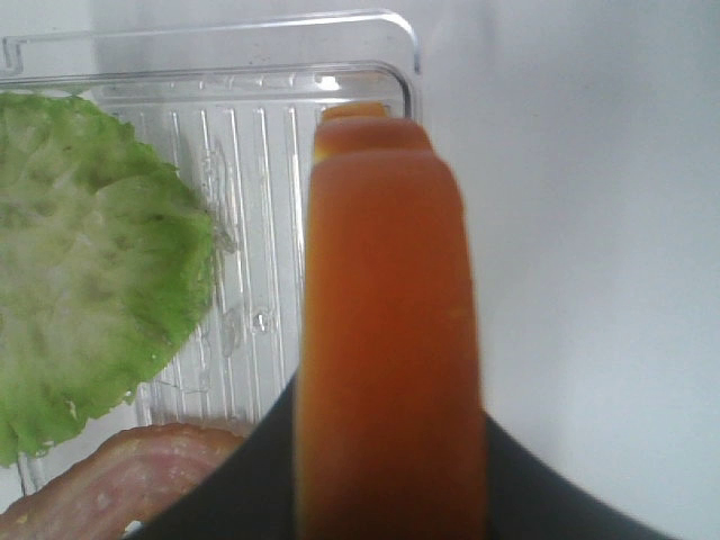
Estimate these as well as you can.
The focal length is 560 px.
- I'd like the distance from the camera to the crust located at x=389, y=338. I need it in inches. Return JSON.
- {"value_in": 2.4}
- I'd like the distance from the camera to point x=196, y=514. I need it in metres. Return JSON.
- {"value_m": 0.066}
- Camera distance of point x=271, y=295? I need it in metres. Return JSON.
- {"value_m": 0.202}
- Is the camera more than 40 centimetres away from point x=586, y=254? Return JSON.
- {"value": false}
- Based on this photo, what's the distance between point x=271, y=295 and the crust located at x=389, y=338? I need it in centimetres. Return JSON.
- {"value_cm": 14.5}
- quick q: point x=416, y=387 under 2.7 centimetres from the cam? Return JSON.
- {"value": false}
